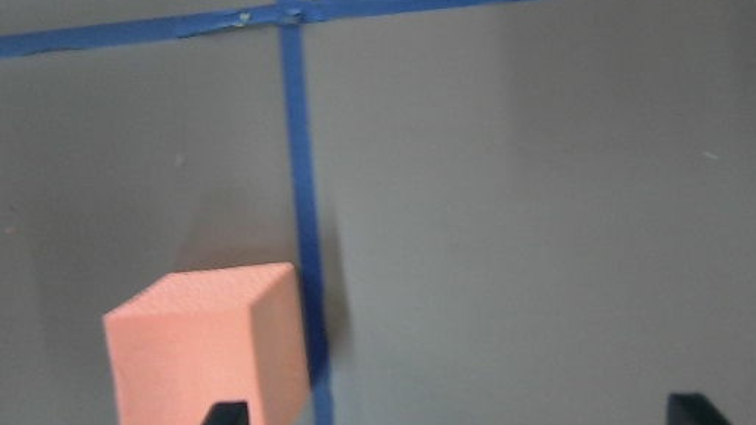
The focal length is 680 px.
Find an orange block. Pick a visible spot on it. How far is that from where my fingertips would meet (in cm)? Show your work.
Where the fingertips would meet: at (453, 414), depth ≈ 16.0 cm
Orange block: at (205, 338), depth ≈ 25.5 cm
Ahead = object depth - fingertip depth = 25.5 - 16.0 = 9.5 cm
Right of the fingertips ≈ -8.6 cm
Down from the fingertips ≈ 0.6 cm
Total distance = sqrt(ahead^2 + right^2 + down^2) = sqrt(9.5^2 + (-8.6)^2 + 0.6^2) = 12.8 cm
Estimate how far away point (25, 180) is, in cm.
31.4
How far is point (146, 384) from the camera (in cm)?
25.9
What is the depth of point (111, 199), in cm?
31.2
